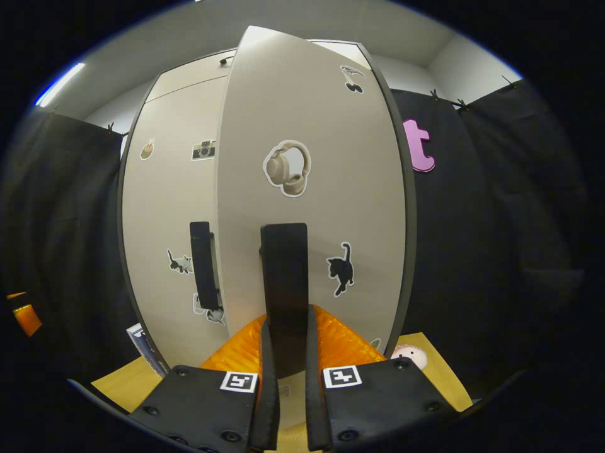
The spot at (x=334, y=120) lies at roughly 15 cm from the camera.
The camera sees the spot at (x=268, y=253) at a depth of 11 cm.
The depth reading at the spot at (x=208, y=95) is 17 cm.
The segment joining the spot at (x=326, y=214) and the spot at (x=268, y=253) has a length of 6 cm.
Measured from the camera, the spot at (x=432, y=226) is 45 cm away.
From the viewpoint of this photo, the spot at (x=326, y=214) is 14 cm away.
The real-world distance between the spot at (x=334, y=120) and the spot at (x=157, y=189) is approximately 20 cm.
